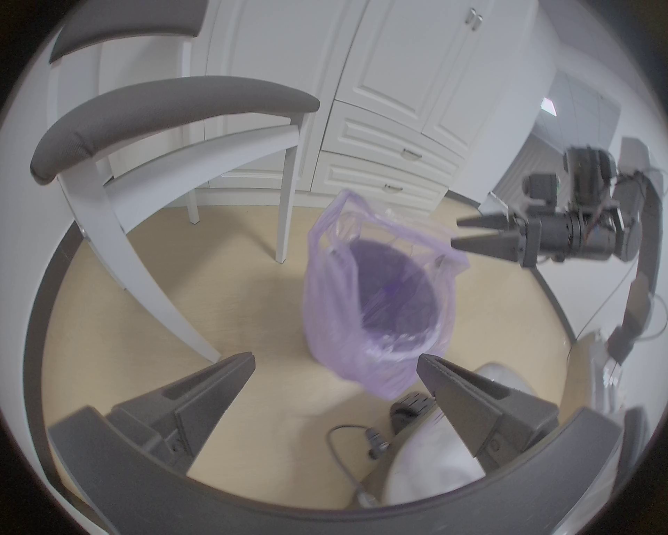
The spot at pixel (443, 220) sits 1.201 m from the camera.
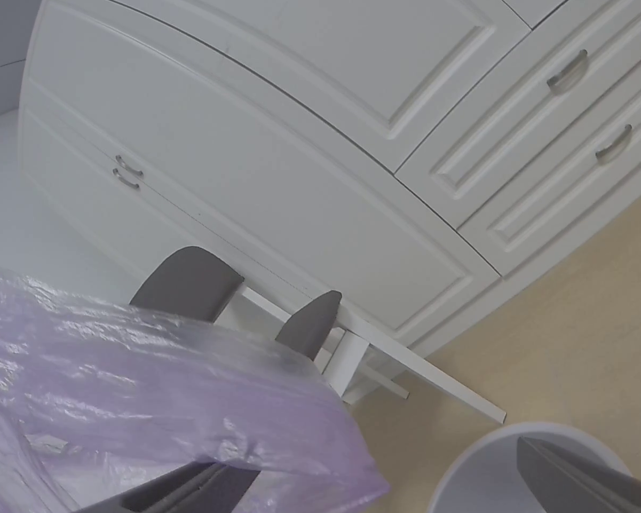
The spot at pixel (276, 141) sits 0.595 m from the camera.
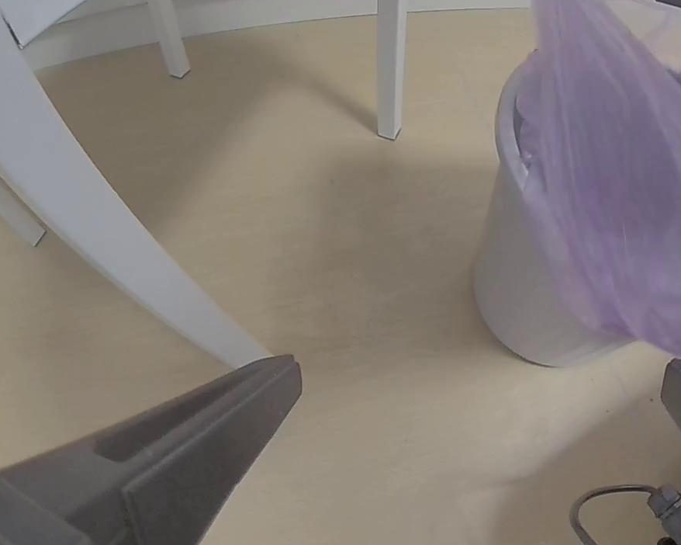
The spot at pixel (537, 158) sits 0.194 m from the camera.
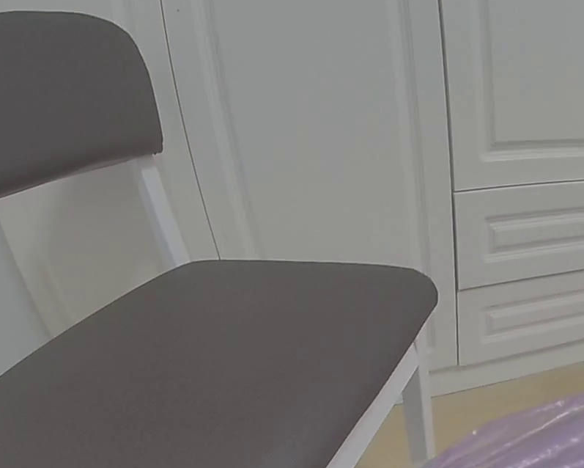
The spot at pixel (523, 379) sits 0.693 m from the camera.
